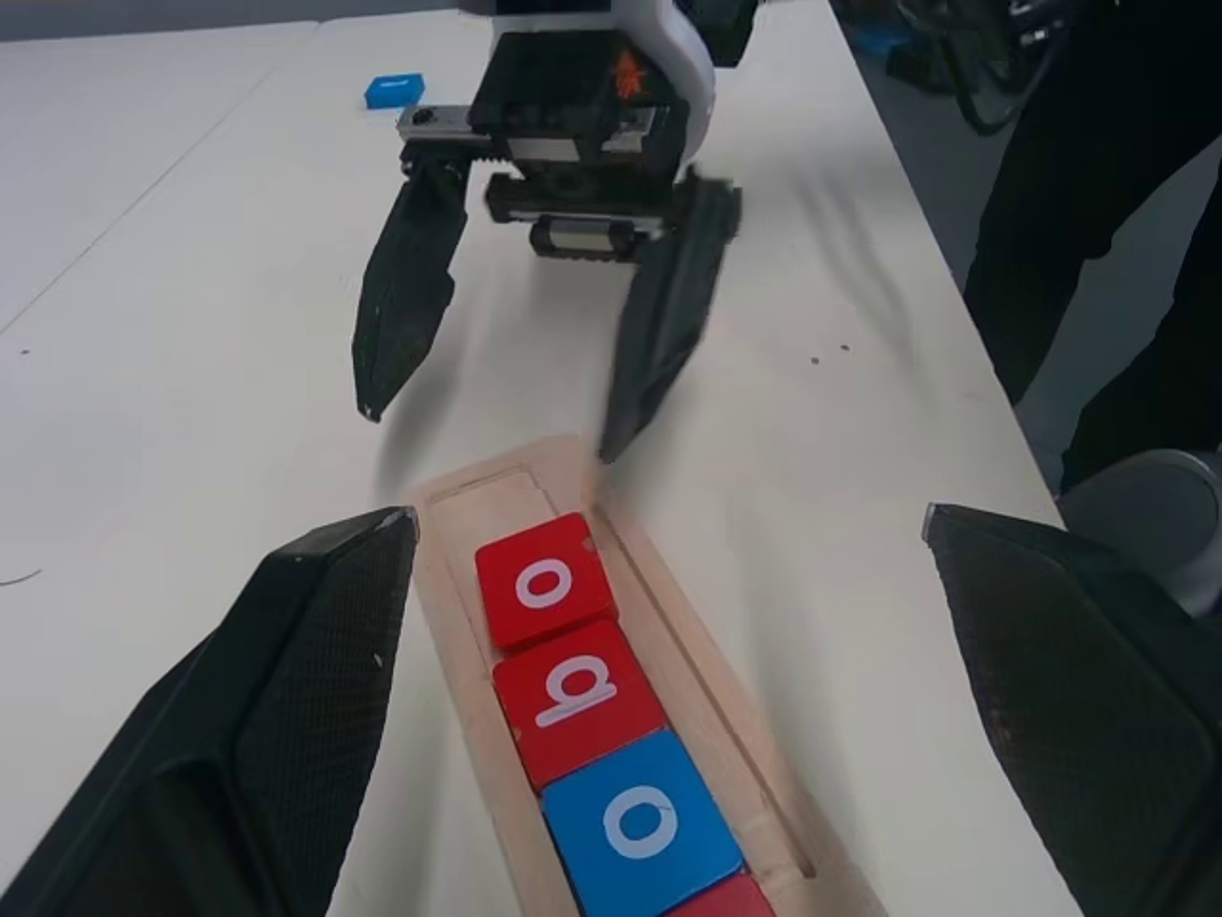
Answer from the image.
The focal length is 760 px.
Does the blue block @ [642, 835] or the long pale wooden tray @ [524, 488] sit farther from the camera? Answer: long pale wooden tray
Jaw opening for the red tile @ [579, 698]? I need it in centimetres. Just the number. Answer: 3.2
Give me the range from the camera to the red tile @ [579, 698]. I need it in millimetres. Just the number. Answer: 173
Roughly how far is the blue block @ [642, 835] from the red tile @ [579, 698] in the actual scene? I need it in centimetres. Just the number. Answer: 3.5
